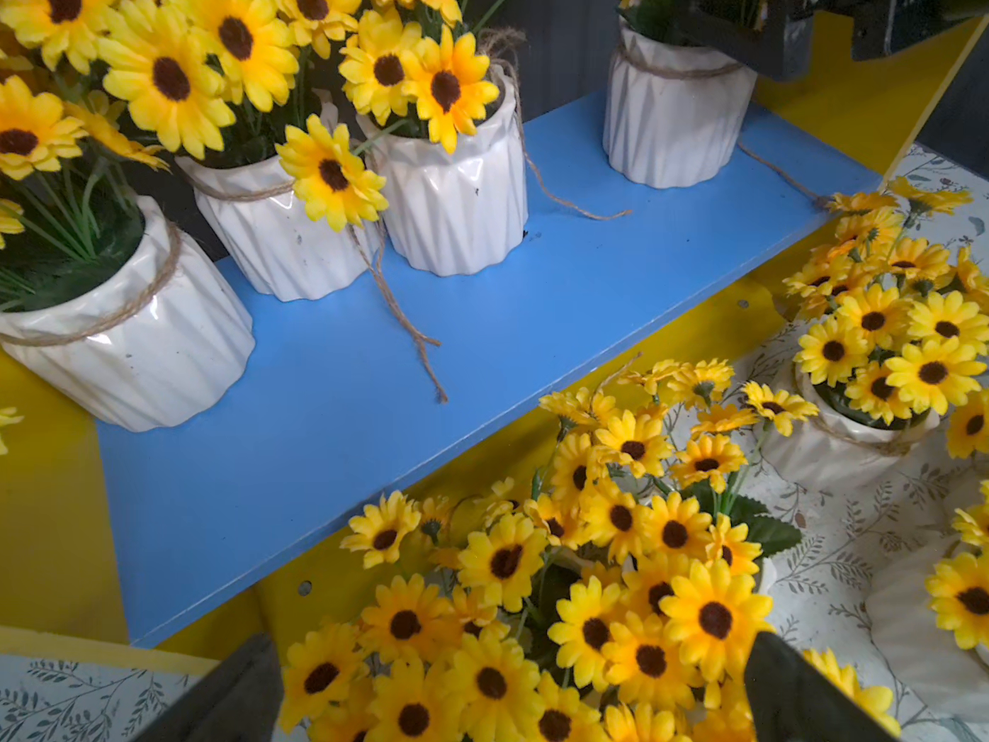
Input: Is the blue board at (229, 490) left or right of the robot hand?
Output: Left.
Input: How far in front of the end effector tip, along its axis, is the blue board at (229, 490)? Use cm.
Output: About 12.4 centimeters.
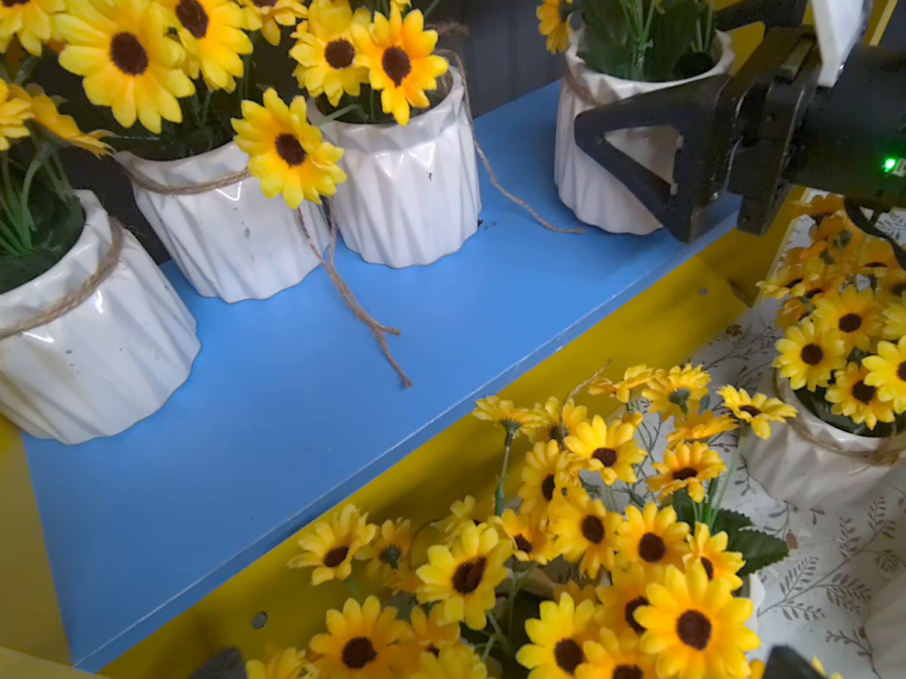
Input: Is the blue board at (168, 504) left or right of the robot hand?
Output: Left.
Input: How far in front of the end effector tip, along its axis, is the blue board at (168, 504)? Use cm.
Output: About 12.1 centimeters.
